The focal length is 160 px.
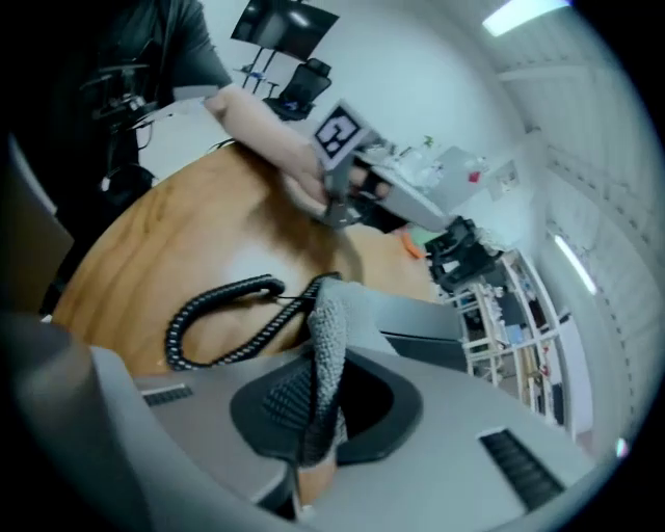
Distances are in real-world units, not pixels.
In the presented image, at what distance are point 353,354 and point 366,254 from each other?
0.659ft

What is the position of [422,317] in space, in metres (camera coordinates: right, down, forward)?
(0.096, 0.056, 0.147)

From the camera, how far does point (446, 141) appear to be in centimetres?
142.7

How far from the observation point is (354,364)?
76 mm

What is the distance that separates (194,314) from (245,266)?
2.43 inches

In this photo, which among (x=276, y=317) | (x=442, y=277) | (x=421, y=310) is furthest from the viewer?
(x=442, y=277)

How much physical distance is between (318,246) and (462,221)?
2.58 metres

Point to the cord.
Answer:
(224, 311)

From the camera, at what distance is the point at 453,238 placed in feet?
6.24

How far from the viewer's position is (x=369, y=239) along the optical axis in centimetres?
29.3

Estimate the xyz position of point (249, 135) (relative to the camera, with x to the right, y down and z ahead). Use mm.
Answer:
(-120, -190, 175)

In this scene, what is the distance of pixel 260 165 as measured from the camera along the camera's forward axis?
0.668ft

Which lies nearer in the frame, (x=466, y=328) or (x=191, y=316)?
(x=191, y=316)

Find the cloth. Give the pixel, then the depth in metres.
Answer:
(326, 334), 0.086 metres

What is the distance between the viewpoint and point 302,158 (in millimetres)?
173

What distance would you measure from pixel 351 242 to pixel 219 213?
0.19 meters

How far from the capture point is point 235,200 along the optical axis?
156mm

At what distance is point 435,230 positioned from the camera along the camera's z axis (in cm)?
14.5

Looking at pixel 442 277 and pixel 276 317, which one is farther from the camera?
pixel 442 277
